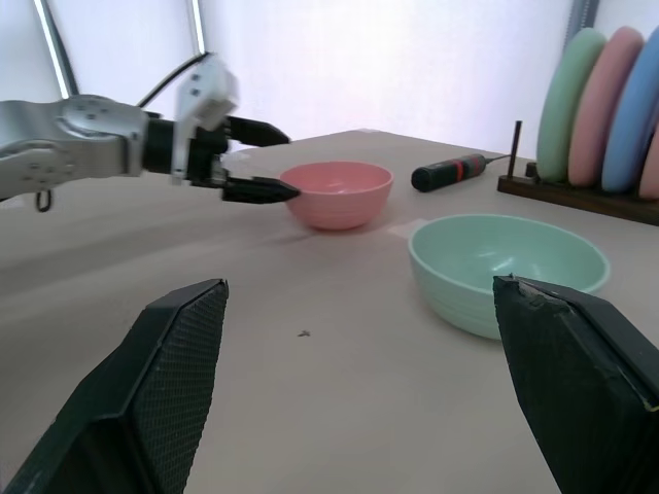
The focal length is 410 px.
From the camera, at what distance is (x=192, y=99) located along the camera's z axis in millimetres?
337

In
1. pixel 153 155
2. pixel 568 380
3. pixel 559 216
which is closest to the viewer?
pixel 568 380

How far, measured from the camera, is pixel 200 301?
0.083 metres

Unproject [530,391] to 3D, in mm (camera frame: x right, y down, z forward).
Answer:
(42, 29, 82)

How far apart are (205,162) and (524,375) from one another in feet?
1.107

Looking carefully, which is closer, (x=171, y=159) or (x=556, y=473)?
(x=556, y=473)

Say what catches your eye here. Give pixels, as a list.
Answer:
- green bowl [505, 268]

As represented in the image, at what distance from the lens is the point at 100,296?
33.9 cm

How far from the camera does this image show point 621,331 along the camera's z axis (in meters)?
0.066

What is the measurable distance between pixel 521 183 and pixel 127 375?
0.585 metres

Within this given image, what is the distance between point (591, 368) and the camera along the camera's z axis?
63 millimetres

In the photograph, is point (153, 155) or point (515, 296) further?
point (153, 155)

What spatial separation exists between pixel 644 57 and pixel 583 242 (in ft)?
0.867

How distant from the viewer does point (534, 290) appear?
8.3 cm

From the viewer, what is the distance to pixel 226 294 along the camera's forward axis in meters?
0.102

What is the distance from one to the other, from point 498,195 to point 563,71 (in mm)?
169

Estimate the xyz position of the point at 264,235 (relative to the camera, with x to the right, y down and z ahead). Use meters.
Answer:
(-0.066, -0.013, 0.446)

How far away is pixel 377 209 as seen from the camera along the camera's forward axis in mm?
437
